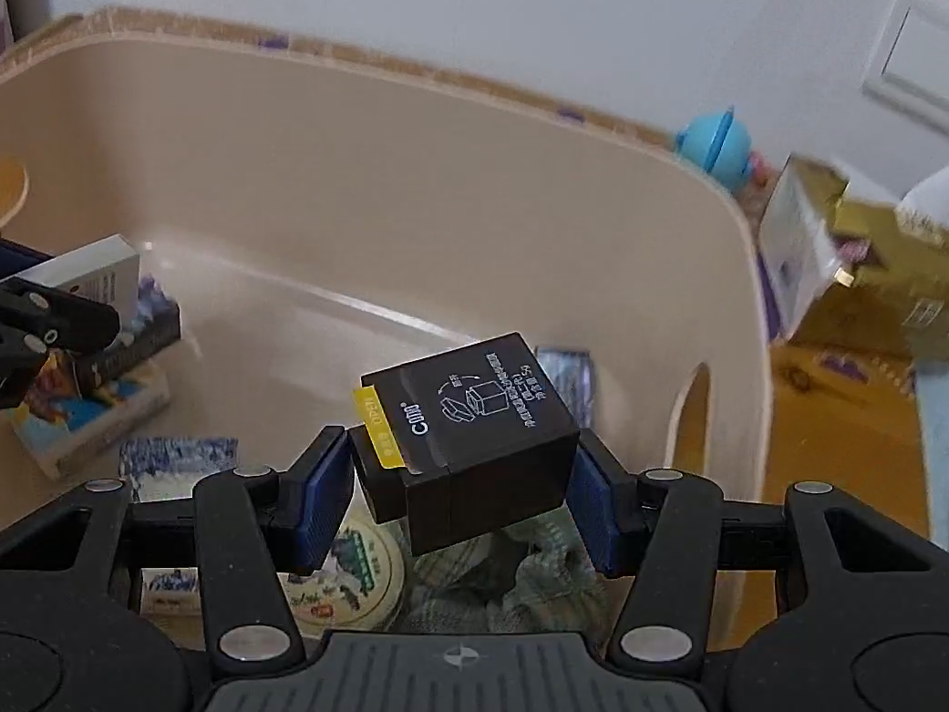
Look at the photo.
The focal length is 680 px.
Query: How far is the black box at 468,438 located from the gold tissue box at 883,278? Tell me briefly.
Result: About 27.9 cm apart.
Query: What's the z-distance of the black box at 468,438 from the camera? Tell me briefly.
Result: Looks like 12.5 cm.
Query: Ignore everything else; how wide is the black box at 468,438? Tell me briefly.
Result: Probably around 4.2 cm.
